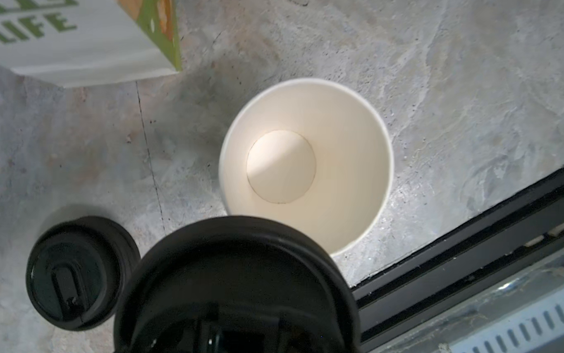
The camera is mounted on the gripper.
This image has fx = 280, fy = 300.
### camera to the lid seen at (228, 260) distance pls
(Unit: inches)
3.2 inches

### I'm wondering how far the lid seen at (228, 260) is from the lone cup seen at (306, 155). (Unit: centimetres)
18.3 centimetres

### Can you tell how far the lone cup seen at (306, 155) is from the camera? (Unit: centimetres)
25.7 centimetres

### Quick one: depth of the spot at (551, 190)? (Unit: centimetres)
28.5 centimetres

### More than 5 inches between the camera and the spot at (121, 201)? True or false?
true

